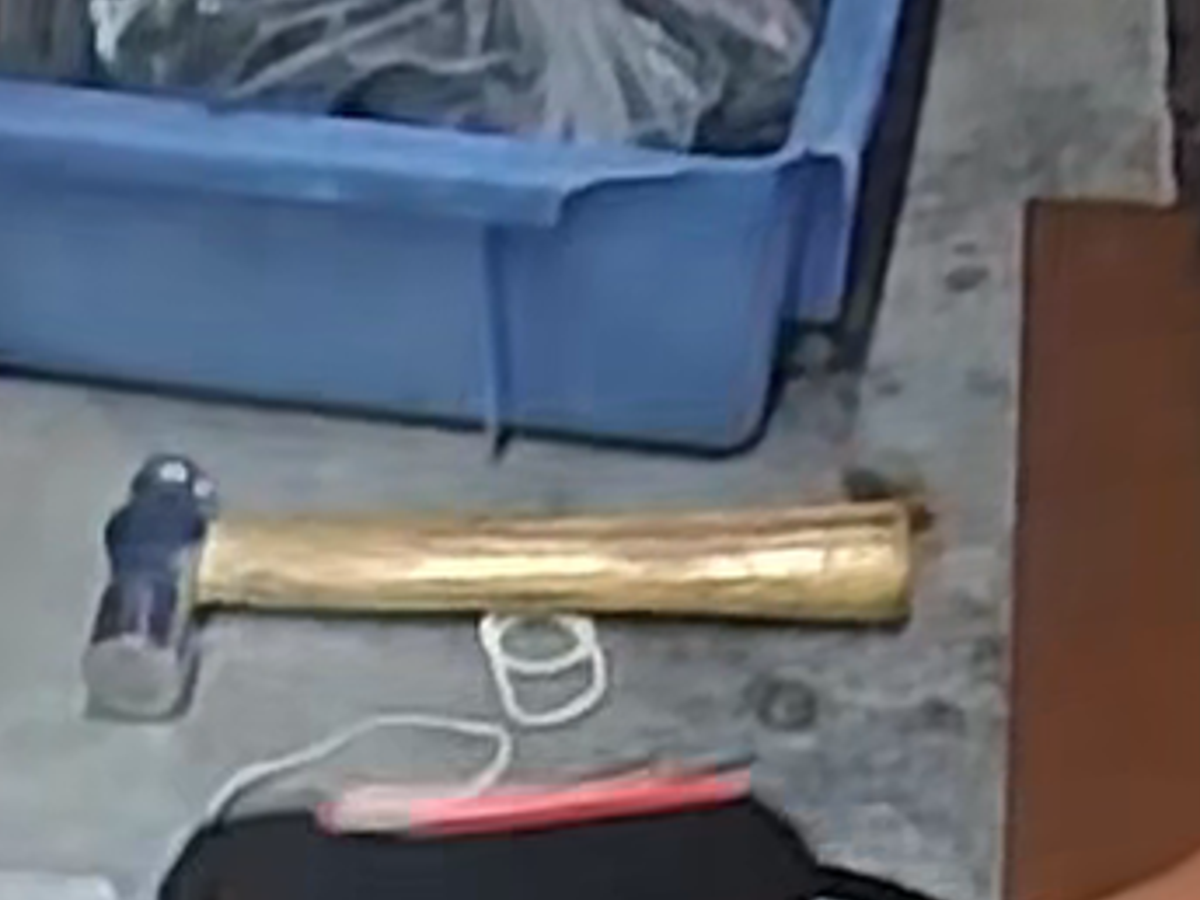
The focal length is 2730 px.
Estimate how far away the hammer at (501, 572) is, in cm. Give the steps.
Opposite edges: (102, 577), (905, 619)
Physical span across the view ≈ 15.8 cm
Apparent span = √((905 - 102)² + (619 - 577)²) = 804 px
Distance from the camera = focal length × physical span / apparent span = 2730 × 15.8 / 804 = 53.6 cm
